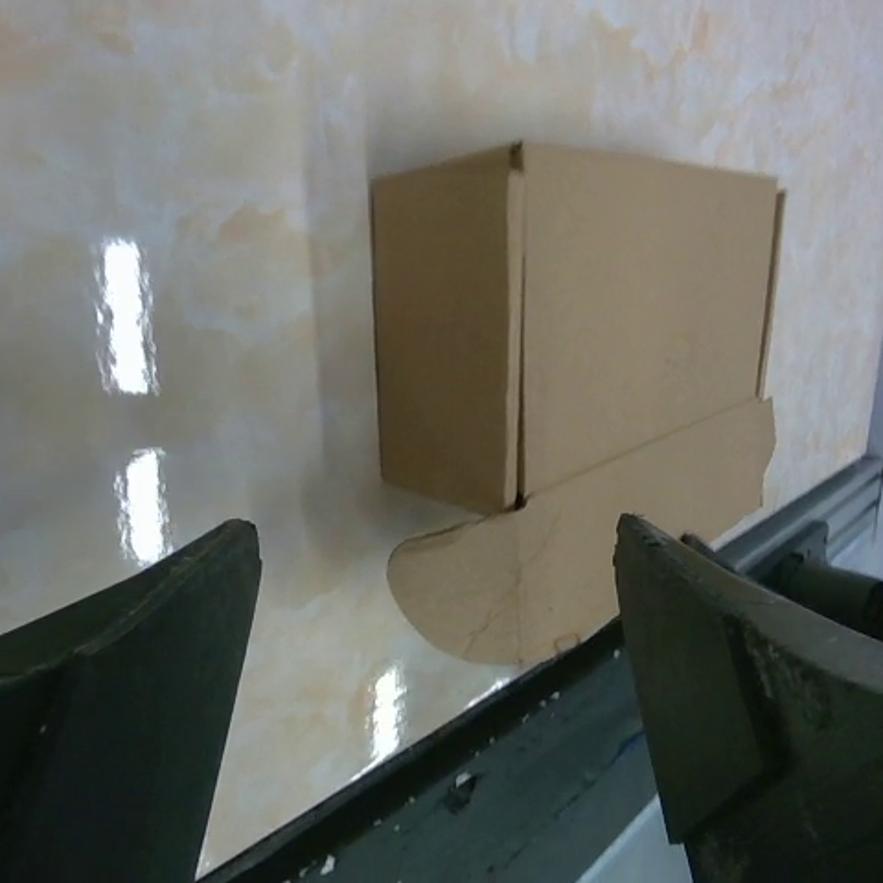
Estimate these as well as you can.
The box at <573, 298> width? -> 3.5 in
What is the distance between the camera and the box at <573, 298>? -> 7.6 in
